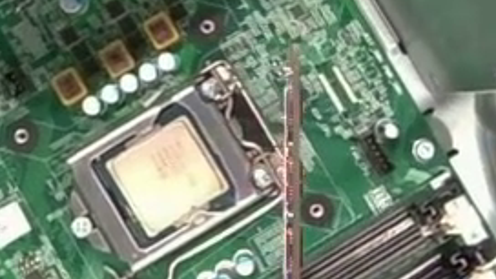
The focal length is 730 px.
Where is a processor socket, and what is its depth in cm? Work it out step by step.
Pixel: (175, 172)
Edges: (91, 219), (261, 119)
Size in pixels = sqrt((261 - 91)**2 + (219 - 119)**2) = 197 px
Physical size ~ 6.7 cm
Depth = focal length * physical size / size in pixels = 730 * 6.7 / 197 = 24.8 cm
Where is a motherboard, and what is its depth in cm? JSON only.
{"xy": [15, 126], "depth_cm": 25.3}
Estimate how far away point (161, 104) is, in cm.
25.1
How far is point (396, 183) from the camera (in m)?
0.256
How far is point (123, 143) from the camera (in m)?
0.248
